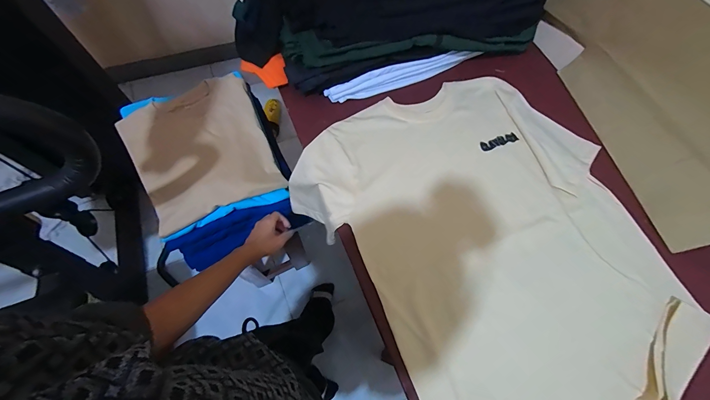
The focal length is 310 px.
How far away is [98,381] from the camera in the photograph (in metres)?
0.18

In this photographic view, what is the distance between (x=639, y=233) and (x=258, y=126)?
0.77m

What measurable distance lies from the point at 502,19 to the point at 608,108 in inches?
11.69

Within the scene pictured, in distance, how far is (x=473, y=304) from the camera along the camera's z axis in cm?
51.9

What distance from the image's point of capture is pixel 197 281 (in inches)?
16.92

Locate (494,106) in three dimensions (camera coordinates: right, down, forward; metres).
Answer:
(0.308, -0.206, 0.685)

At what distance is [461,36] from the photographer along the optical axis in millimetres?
645

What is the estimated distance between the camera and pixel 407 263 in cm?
55.4

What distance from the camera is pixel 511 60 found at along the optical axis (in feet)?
2.49

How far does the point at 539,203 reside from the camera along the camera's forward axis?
589 millimetres

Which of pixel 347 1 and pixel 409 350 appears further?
pixel 347 1

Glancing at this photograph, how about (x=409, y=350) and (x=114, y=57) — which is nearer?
(x=409, y=350)

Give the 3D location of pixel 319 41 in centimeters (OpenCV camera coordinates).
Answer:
(-7.0, -31.1, 60.7)

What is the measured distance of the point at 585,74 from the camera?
69.4 centimetres

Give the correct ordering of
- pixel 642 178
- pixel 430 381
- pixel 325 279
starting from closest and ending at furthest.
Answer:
pixel 430 381 < pixel 642 178 < pixel 325 279

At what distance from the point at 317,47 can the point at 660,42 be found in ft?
2.13

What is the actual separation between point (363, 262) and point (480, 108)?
0.43 m

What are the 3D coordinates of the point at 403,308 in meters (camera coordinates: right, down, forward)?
(0.082, 0.181, 0.520)

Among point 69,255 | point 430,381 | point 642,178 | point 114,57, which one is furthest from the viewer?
point 114,57

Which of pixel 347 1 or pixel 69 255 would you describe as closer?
pixel 347 1

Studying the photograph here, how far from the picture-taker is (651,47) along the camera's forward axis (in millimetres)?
596

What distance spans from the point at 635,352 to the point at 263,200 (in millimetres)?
691

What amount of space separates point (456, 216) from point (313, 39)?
439 mm
